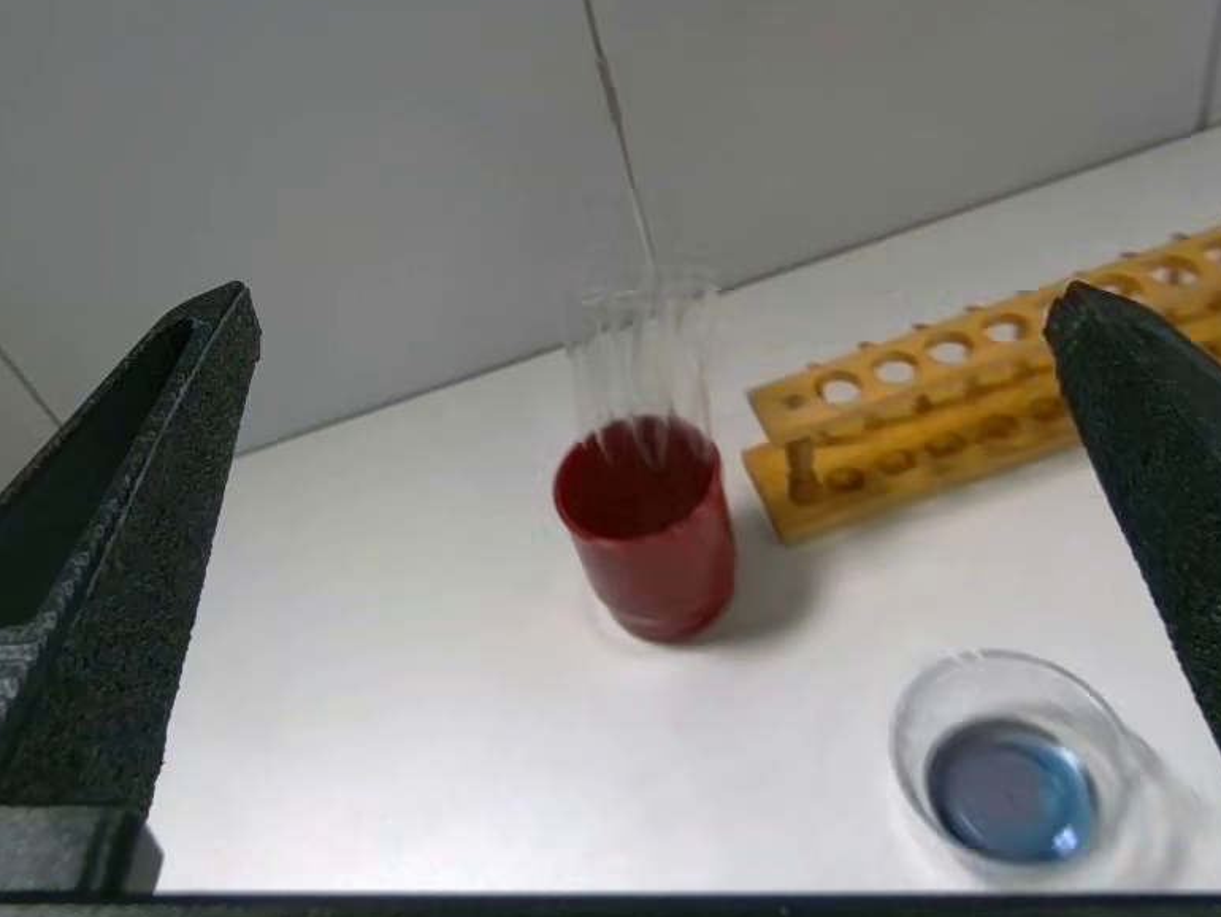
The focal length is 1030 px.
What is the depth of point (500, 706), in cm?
51.9
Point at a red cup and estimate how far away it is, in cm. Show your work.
Position in the image: (649, 467)
Edge pixels: (627, 421), (665, 640)
Size in the image = √((665 - 627)² + (640 - 421)²) = 222 px
Real size ≈ 11.3 cm
Distance = focal length × real size / size in the image = 1030 × 11.3 / 222 = 52.4 cm
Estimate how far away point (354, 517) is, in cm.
64.3
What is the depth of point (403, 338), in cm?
68.3
